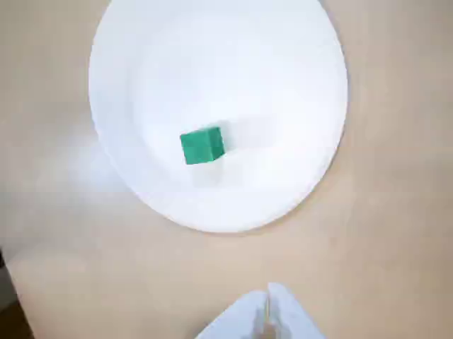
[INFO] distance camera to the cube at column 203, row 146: 17.7 centimeters
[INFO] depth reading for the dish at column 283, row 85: 16.1 centimeters
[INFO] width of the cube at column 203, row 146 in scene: 3.1 centimeters
